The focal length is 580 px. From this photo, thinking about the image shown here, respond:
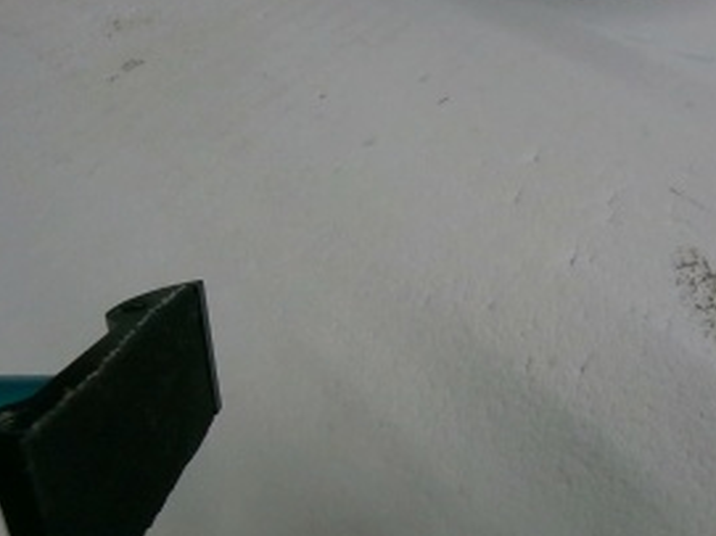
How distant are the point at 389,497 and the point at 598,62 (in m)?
0.172

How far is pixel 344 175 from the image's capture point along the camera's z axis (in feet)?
0.618

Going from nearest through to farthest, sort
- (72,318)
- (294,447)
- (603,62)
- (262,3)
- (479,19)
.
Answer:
(294,447) < (72,318) < (603,62) < (479,19) < (262,3)

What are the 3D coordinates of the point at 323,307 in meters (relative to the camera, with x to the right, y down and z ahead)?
(-0.009, 0.011, 0.159)

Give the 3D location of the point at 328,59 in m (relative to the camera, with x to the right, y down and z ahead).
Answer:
(-0.011, -0.081, 0.227)

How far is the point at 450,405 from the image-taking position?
137mm

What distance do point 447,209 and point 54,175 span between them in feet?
0.439

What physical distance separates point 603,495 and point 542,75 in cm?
14.9

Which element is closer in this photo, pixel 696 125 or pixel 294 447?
pixel 294 447

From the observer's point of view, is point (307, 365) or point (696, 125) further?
point (696, 125)

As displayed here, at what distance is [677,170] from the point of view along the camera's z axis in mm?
171

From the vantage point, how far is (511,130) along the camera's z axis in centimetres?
19.0

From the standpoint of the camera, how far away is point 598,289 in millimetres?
150

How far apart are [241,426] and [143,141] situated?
11.7 centimetres

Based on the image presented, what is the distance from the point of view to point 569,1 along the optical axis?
23.1cm

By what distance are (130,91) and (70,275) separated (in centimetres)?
8.7

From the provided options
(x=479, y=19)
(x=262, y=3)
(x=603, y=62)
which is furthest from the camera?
(x=262, y=3)

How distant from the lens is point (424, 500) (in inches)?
4.93

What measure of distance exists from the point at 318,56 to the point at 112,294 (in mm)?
119

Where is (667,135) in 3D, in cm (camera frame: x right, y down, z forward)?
(10.2, -4.4, 18.0)

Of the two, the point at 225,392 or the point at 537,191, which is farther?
the point at 537,191

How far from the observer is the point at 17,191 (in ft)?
0.669

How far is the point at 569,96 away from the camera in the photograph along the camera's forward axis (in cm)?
19.7
